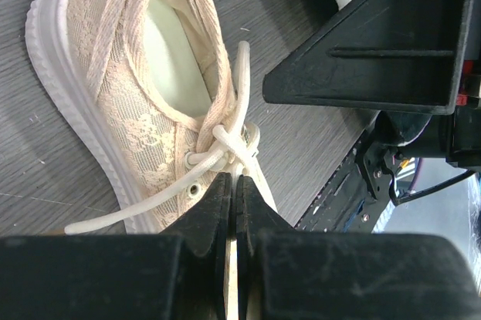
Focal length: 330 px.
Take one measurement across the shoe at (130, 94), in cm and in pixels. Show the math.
True size ≈ 10.0 cm
Edges: (58, 108), (249, 71)
Size in the image = √((249 − 58)² + (108 − 71)²) = 195 px
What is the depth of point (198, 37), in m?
0.173
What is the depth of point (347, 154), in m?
0.380
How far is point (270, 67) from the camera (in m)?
0.292
